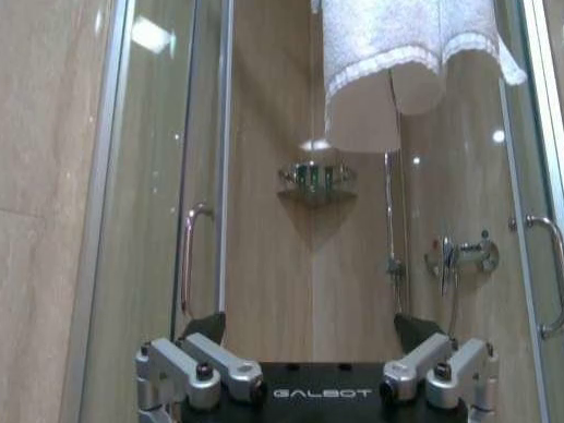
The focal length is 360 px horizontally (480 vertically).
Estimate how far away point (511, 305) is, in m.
1.002
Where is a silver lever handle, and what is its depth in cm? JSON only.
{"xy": [549, 330], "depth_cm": 56.0}
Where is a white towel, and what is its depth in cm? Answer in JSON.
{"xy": [406, 3], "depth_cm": 41.3}
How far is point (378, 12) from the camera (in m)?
0.417
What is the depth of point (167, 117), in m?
1.017
